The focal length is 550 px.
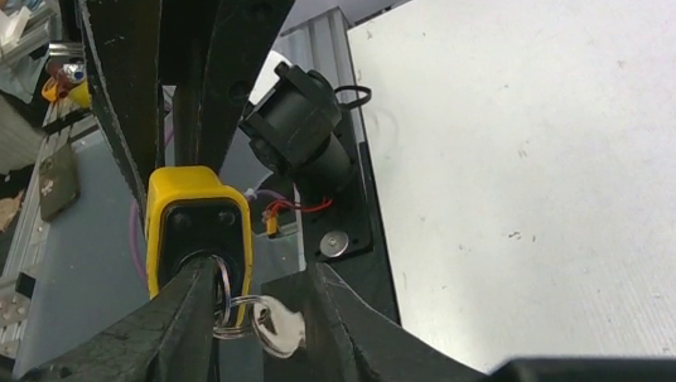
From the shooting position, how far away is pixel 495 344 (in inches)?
17.08

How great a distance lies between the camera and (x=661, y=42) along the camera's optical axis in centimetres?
52.4

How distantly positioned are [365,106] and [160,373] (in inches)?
23.09

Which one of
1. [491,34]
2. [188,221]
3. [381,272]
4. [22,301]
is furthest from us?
[22,301]

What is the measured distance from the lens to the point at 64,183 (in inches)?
32.12

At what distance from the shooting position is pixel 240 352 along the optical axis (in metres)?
0.524

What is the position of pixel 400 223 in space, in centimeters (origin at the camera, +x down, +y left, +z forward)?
(3.1, -5.7, 53.1)

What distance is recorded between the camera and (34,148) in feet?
7.922

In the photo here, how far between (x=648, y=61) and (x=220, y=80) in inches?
18.49

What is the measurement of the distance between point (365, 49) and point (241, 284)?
575mm

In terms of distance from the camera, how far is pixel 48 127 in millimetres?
958

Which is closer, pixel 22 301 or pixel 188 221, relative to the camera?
pixel 188 221

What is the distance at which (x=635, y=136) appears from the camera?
1.587 feet

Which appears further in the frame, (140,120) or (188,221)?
(140,120)

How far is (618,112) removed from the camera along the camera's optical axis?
502 mm

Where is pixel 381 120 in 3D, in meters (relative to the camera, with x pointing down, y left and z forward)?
(-0.078, -0.046, 0.618)

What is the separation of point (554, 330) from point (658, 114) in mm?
207

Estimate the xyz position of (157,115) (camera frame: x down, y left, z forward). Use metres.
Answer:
(-0.025, 0.059, 0.173)

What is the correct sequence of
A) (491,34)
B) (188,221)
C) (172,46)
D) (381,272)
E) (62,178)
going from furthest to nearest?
(62,178), (491,34), (381,272), (172,46), (188,221)

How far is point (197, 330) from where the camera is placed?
0.106 metres

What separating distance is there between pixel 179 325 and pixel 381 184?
0.481 metres

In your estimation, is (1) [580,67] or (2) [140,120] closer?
(2) [140,120]

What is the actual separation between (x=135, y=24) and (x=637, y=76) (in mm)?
487
